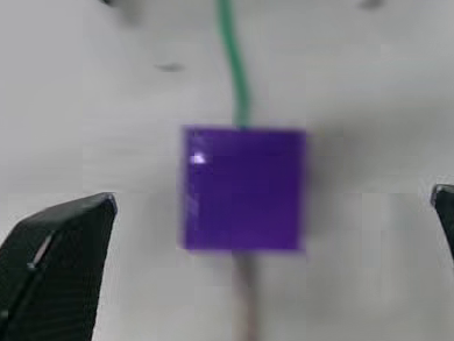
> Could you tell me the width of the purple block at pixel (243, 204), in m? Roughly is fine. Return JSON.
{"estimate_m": 0.03}
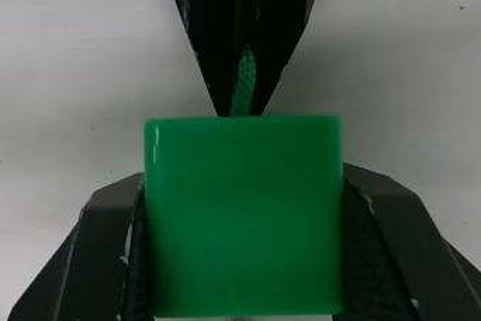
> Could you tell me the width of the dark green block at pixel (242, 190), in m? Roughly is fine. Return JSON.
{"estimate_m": 0.03}
